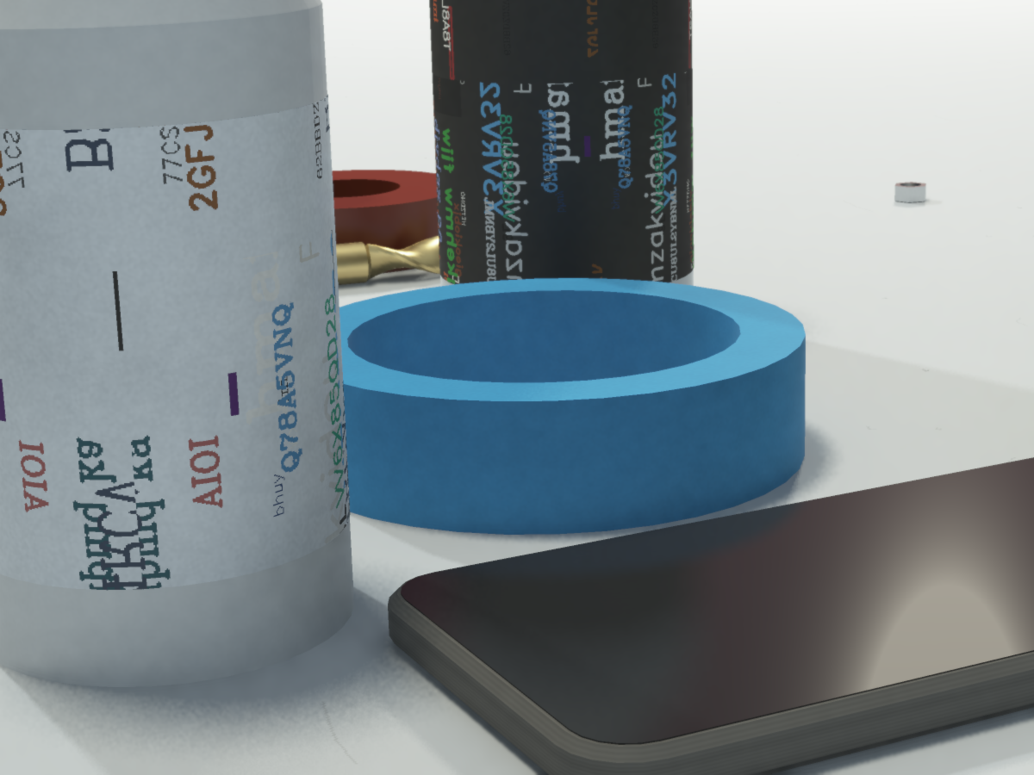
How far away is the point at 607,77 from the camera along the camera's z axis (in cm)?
46.4

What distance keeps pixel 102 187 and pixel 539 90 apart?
0.20 m

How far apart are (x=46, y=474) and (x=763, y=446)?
13.8 cm

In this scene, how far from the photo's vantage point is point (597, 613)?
300 millimetres

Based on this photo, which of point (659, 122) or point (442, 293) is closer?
point (442, 293)

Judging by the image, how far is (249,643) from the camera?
11.94 inches

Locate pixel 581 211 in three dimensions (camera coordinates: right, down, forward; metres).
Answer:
(0.015, -0.040, 0.470)

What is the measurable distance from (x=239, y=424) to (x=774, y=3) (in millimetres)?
1177

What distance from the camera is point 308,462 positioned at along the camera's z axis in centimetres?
30.6

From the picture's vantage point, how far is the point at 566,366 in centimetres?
44.3

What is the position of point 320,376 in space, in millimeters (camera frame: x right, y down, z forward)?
(-29, -2, 307)

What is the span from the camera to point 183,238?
28.5 centimetres

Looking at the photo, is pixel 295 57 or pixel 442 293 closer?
pixel 295 57

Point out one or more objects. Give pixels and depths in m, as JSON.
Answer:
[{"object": "nut", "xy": [910, 192], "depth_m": 0.660}]

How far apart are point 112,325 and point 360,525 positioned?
92mm

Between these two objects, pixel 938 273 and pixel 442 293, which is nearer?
pixel 442 293

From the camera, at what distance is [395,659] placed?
307 mm

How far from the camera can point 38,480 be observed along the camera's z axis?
294mm
